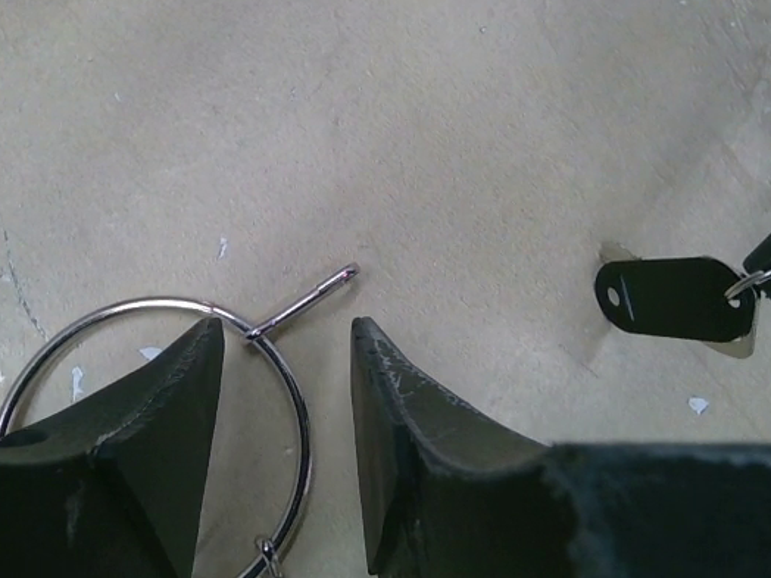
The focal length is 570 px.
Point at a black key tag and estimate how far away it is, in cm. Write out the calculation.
Position in the image: (671, 297)
Edges: (676, 259), (676, 337)
Apparent span = 337 - 259 = 78 px
True span ≈ 2.2 cm
Distance from the camera = focal length * true span / apparent span = 570 * 2.2 / 78 = 16.1 cm
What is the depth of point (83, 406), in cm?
8.7
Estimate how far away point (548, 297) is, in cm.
17.8
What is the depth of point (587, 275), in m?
0.18
